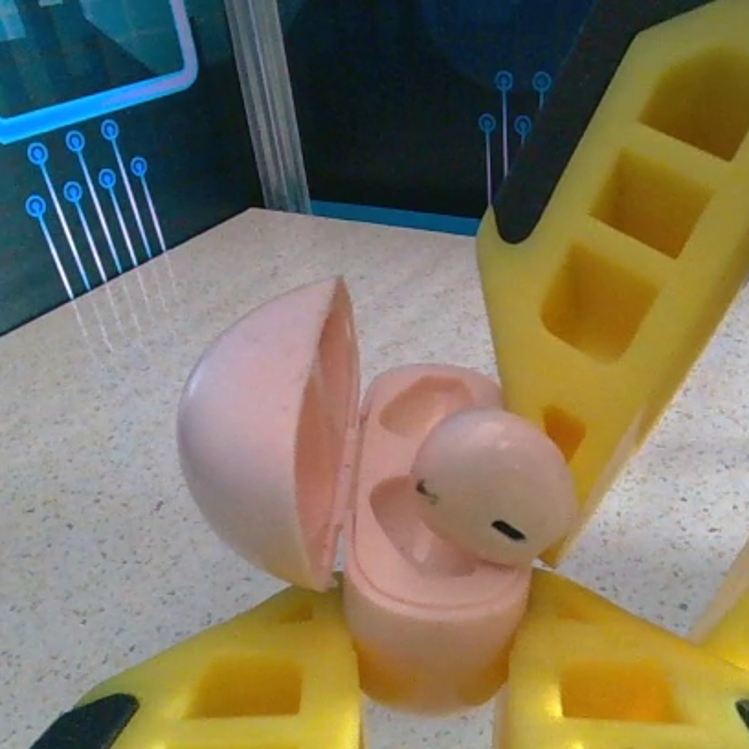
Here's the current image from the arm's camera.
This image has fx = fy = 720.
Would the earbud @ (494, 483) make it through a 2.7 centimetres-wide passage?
yes
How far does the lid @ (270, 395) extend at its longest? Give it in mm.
29
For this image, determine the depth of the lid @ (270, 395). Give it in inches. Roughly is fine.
3
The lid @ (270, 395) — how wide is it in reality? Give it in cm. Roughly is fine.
2
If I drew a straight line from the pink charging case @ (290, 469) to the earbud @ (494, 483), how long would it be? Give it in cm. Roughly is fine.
2
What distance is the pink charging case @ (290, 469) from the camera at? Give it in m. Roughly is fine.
0.07
